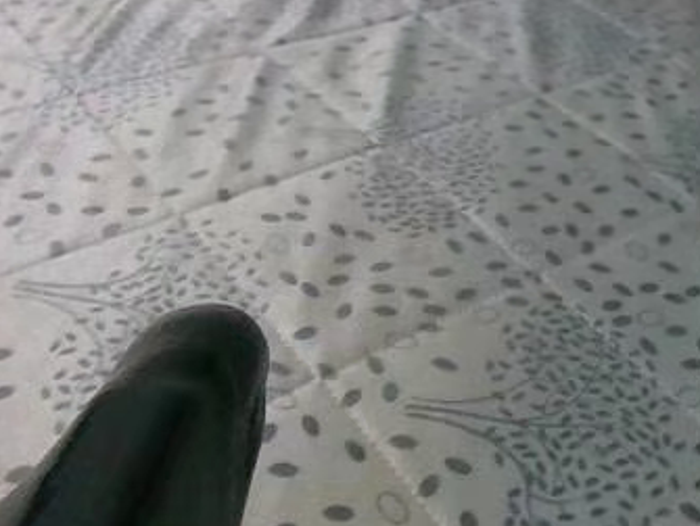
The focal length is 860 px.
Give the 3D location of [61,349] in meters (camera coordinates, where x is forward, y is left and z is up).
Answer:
(0.293, 0.095, -0.030)

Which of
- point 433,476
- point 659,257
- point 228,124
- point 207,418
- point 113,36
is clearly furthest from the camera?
point 113,36

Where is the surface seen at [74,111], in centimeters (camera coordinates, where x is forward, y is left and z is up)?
(39.7, 12.2, 6.7)

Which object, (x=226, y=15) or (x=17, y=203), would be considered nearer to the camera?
(x=17, y=203)

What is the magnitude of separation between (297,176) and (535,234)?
0.104m

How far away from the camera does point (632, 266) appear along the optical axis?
13.24 inches

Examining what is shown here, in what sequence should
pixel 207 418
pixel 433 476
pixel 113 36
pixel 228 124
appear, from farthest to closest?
pixel 113 36 > pixel 228 124 > pixel 433 476 > pixel 207 418

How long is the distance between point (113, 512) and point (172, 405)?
14 mm

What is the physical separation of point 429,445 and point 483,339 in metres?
0.052

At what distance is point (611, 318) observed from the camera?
313 millimetres

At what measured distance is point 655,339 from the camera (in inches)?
12.10

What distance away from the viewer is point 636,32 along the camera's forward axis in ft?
1.601

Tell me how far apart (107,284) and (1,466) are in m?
0.078

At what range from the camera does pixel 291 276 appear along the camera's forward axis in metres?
0.323

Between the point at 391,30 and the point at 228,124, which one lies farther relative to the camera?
the point at 391,30

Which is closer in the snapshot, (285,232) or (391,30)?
(285,232)

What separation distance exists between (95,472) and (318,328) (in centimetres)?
23.6

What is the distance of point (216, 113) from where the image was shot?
400 mm

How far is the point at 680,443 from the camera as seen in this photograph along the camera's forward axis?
0.892ft

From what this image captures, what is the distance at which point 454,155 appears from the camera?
15.18 inches

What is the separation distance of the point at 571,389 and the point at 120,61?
0.898ft

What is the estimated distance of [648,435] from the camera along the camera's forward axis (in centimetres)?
27.4

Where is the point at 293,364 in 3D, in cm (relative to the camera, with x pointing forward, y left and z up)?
(29.1, 1.8, -3.5)
